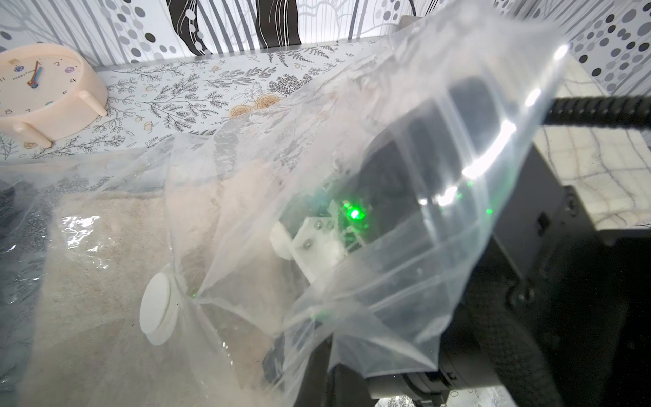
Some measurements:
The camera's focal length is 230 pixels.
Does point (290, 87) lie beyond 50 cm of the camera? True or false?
false
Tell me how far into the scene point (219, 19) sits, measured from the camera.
It's roughly 36.6 cm from the lens.
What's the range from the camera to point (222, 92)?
Looks like 34.5 cm.
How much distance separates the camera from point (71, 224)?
Depth: 24.4 cm.
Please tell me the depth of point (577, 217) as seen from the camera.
Looks like 7.9 cm.
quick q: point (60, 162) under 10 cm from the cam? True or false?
false
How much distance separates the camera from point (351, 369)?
Around 7.1 cm.
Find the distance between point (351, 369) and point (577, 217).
I'd say 9.0 cm.
